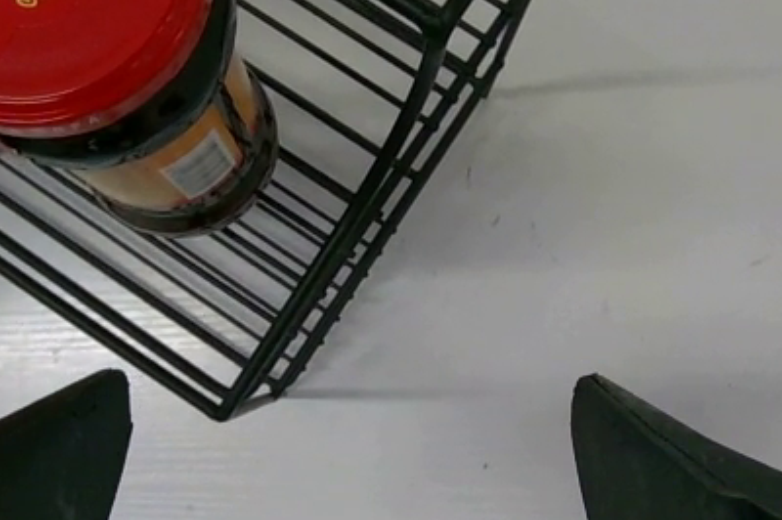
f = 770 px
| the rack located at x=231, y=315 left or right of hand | left |
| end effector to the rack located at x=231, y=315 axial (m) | 0.17 |
